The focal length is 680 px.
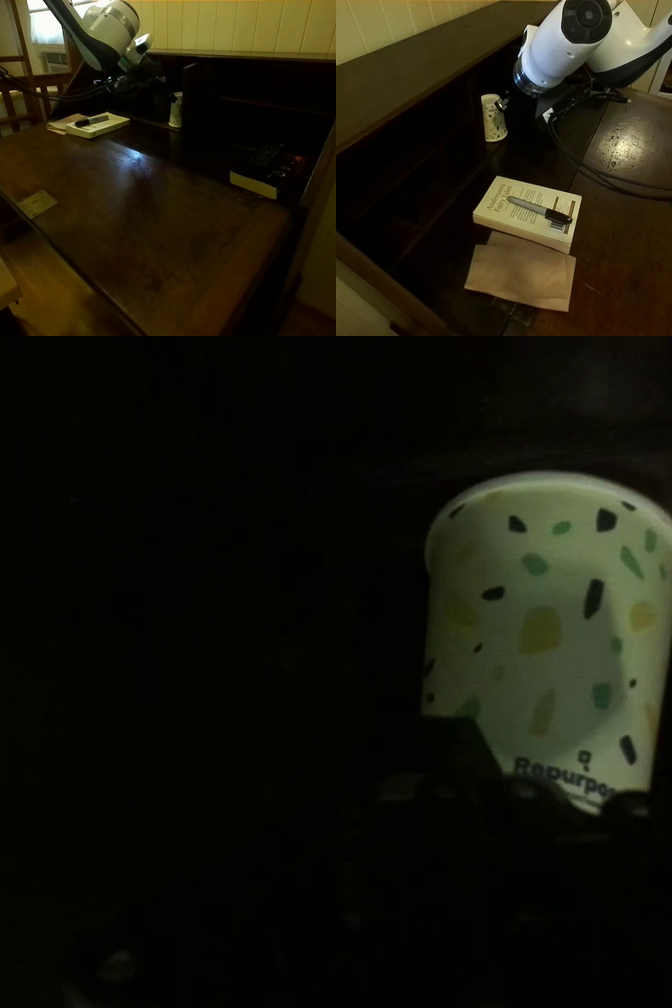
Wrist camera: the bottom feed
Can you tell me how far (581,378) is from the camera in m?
0.194

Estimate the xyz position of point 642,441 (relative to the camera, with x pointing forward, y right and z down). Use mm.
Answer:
(206, 91, -69)

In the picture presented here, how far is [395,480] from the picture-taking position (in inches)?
9.44

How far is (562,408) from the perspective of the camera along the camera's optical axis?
20.4cm

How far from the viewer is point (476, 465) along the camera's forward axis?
0.228m

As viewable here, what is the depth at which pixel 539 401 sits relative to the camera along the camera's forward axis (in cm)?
20.3

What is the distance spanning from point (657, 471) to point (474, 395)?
0.199ft

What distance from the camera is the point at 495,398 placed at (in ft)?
0.675

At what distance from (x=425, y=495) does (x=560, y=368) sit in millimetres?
61

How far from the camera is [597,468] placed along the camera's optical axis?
21.5 centimetres

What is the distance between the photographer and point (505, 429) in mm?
216

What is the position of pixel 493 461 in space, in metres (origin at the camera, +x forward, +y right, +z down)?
(0.226, 0.052, -0.069)

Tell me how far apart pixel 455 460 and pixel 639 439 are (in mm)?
56

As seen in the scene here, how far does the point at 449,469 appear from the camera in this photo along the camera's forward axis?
0.762 ft

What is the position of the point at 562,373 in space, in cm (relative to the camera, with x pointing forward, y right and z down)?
(19.4, 6.4, -8.4)
